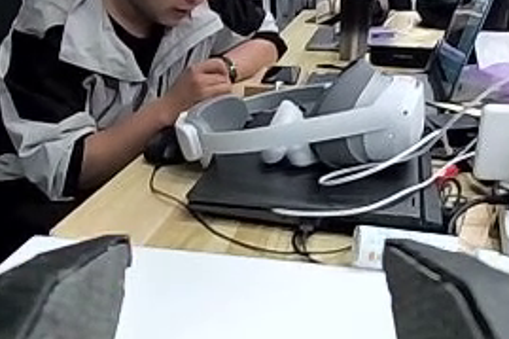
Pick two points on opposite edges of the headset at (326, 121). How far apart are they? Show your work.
Actual size ≈ 28.0 cm
Opposite edges: (186, 159), (422, 96)
Apparent size = √((422 − 186)² + (159 − 96)²) = 244 px
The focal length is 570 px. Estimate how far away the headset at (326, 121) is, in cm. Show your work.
Depth = focal length × actual size ÷ apparent size = 570 × 28.0 ÷ 244 = 65.4 cm
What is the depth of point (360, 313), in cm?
44.1
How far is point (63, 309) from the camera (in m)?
0.07
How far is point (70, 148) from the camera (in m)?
0.94
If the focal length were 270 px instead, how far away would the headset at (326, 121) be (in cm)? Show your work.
Depth = focal length × actual size ÷ apparent size = 270 × 28.0 ÷ 244 = 31.0 cm
